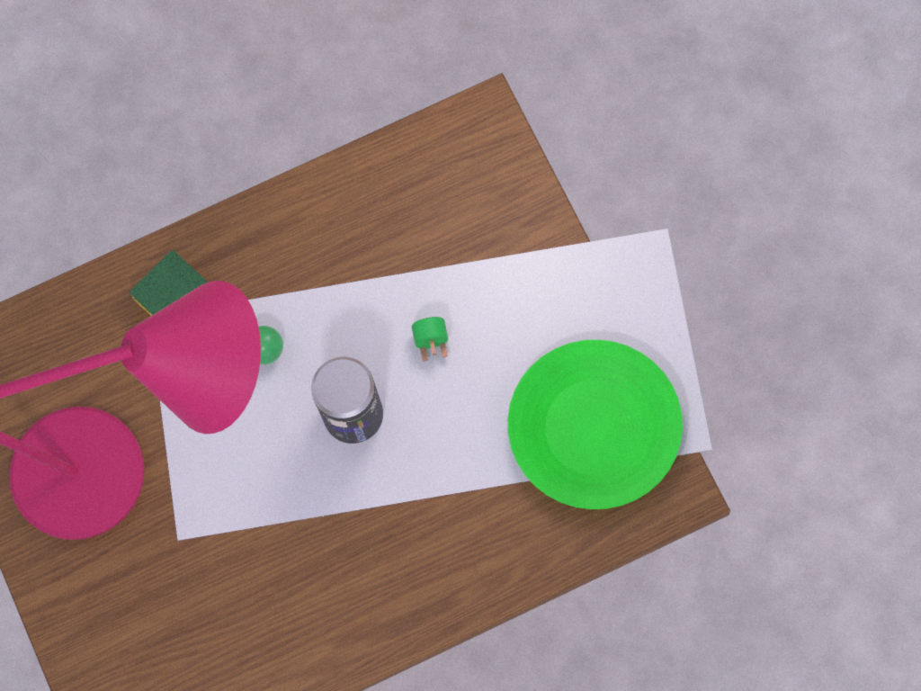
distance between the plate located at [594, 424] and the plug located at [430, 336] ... 0.20 m
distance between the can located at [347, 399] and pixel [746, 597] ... 0.89 m
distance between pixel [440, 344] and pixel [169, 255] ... 0.32 m
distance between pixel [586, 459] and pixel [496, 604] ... 0.18 m
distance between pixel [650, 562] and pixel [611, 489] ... 0.64 m
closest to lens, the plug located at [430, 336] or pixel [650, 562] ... The plug located at [430, 336]
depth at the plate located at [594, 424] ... 2.32 m
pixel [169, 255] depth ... 2.37 m
